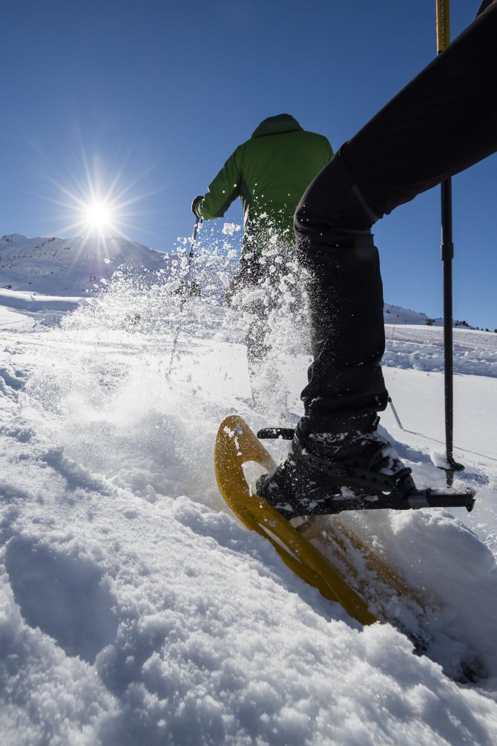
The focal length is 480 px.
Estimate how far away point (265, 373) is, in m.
2.240
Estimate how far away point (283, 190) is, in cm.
209.5
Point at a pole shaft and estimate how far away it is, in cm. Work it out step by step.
Position in the image: (447, 309)
Edge pixels: (447, 179), (449, 463)
Size in the image = √((449 − 447)² + (463 − 179)²) = 284 px
Real size ≈ 81.3 cm
Depth = focal length × real size ÷ size in the image = 480 × 81.3 ÷ 284 = 137.4 cm
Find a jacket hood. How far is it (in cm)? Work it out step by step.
Position in the image: (276, 125)
Edge pixels: (252, 132), (297, 122)
Size in the image = √((297 − 252)² + (132 − 122)²) = 46 px
Real size ≈ 20.8 cm
Depth = focal length × real size ÷ size in the image = 480 × 20.8 ÷ 46 = 217.0 cm
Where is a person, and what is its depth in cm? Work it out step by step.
Position in the image: (265, 217)
Edge pixels: (254, 400), (278, 114)
Size in the image = √((278 − 254)² + (400 − 114)²) = 287 px
Real size ≈ 129.4 cm
Depth = focal length × real size ÷ size in the image = 480 × 129.4 ÷ 287 = 216.4 cm
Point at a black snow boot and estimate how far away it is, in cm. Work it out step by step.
Position in the image: (336, 473)
Edge pixels: (256, 487), (408, 467)
Size in the image = √((408 − 256)² + (487 − 467)²) = 153 px
Real size ≈ 30.9 cm
Depth = focal length × real size ÷ size in the image = 480 × 30.9 ÷ 153 = 96.9 cm
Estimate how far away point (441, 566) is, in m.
0.944
